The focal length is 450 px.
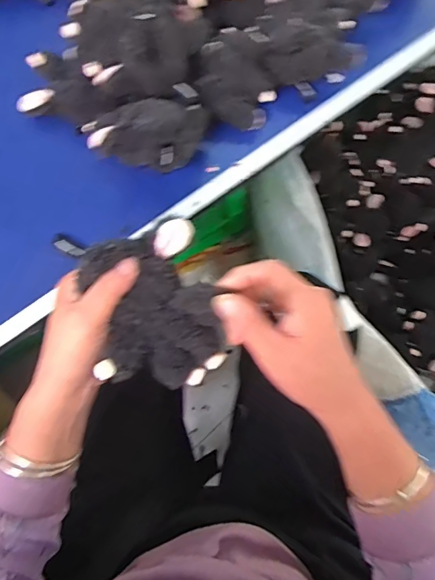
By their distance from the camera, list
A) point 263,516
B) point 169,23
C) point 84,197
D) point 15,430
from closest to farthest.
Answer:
point 15,430, point 169,23, point 263,516, point 84,197

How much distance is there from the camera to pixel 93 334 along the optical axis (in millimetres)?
349

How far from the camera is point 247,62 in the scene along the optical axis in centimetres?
49.7

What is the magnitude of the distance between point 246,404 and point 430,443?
1.206 feet

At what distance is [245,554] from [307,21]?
56.4 centimetres

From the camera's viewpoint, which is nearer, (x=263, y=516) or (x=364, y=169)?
(x=263, y=516)

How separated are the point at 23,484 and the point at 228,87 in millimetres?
438

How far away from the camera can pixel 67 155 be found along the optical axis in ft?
1.847

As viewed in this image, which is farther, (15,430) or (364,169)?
(364,169)

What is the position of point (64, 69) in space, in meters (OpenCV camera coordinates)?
(-0.174, -0.249, 0.505)

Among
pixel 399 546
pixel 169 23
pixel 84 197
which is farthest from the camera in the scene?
pixel 84 197

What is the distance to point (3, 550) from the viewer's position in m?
0.370

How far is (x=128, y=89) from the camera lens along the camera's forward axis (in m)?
0.470

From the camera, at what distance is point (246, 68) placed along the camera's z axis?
0.499 meters

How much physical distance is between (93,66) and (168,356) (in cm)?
32.2

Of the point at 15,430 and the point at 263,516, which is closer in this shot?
the point at 15,430

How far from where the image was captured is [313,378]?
1.098 feet

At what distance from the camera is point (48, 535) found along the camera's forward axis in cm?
39.4

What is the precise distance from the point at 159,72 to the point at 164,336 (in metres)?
0.289

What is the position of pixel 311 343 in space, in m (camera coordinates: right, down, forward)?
(0.068, 0.038, 0.327)

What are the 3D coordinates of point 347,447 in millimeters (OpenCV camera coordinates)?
(101, 121, 351)

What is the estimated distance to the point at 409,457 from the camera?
348 millimetres

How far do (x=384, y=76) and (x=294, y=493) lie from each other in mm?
511
